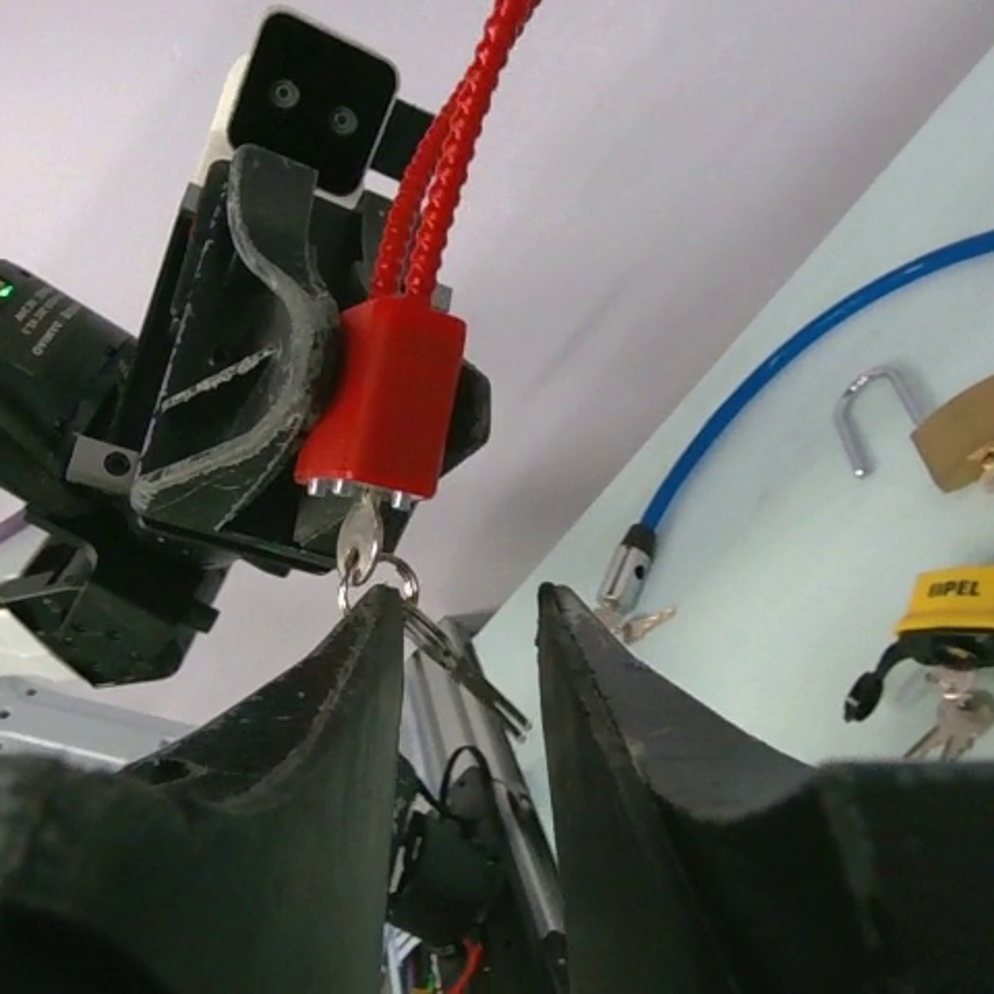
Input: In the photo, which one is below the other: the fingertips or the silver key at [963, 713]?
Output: the silver key at [963, 713]
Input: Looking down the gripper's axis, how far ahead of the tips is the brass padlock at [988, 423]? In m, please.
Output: 0.220 meters
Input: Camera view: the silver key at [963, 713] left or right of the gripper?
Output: right
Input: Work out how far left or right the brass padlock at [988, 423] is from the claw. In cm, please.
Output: 24.9 centimeters right
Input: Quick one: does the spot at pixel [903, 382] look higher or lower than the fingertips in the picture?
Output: higher
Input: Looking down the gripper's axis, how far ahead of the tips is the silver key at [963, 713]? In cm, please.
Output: 8.2 centimeters
